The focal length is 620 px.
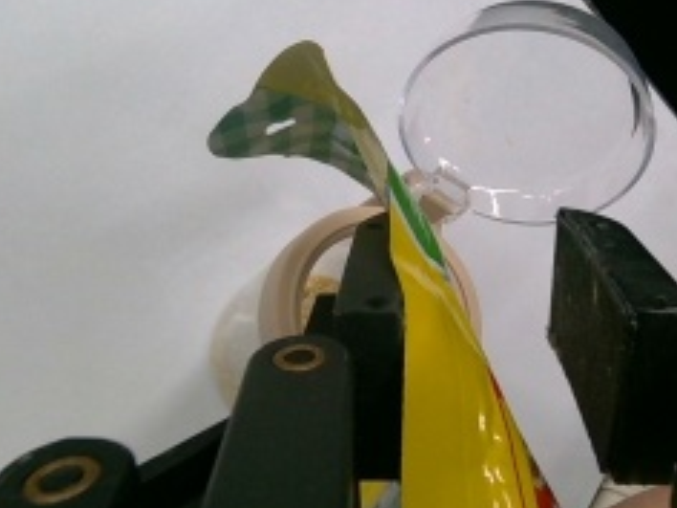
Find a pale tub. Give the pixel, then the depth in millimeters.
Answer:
(291,288), 205 millimeters

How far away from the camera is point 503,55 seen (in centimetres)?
17.8

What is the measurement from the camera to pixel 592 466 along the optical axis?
1.119 feet

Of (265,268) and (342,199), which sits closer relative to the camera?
(265,268)

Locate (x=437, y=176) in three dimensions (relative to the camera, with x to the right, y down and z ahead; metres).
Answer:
(0.036, -0.028, 0.219)

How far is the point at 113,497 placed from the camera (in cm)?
6.0

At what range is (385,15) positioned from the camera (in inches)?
14.65

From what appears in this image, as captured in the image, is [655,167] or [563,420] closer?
[563,420]

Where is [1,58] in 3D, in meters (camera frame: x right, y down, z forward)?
(-0.140, -0.082, 0.283)

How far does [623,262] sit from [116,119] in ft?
0.85

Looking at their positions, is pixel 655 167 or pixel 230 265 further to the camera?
pixel 655 167

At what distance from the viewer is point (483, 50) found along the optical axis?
178 mm

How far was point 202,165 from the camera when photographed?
0.30 meters

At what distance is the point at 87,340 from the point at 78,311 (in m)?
0.01

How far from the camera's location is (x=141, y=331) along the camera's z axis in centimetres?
27.3

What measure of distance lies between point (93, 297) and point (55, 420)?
4.9 cm

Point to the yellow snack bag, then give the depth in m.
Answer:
[463, 437], 0.073 m

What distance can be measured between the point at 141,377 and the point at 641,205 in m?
0.34

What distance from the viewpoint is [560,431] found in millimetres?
340
